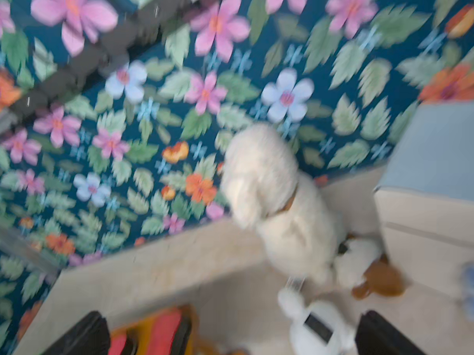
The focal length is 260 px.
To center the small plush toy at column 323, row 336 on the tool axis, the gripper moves 0.114 meters right and 0.206 meters down.
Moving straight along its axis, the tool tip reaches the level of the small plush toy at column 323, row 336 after 0.134 meters.
